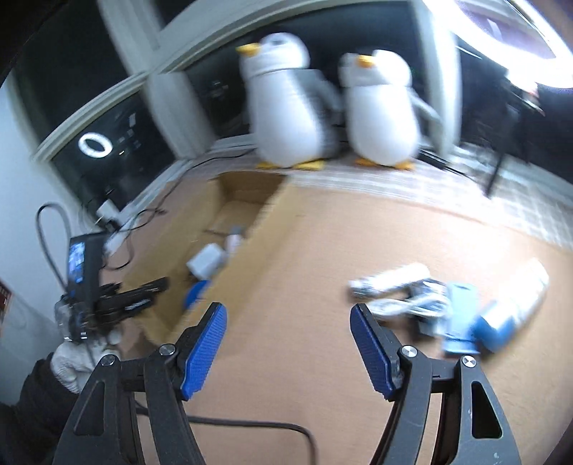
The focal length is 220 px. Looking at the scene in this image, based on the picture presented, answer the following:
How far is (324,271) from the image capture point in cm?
25.0

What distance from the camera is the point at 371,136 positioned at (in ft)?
0.978

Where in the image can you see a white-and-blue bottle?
(516, 308)

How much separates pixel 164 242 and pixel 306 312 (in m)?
0.239

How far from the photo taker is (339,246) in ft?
0.870

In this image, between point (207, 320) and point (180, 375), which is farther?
point (207, 320)

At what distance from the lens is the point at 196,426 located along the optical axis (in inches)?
6.58

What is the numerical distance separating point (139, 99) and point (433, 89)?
30.66 inches

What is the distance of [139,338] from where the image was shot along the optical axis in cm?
26.2

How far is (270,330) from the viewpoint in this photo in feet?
0.734

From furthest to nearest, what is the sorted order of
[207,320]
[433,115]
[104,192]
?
[104,192], [433,115], [207,320]

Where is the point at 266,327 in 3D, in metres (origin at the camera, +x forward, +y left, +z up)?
(0.227, 0.023, -0.085)

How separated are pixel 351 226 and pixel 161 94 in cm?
68.1

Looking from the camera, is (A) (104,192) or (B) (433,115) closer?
(B) (433,115)

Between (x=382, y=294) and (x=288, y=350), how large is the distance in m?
0.111

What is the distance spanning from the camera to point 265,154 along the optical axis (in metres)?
0.413

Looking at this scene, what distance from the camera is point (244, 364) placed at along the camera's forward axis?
0.206m

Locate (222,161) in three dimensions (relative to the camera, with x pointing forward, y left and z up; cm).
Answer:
(56.4, 18.1, 24.4)
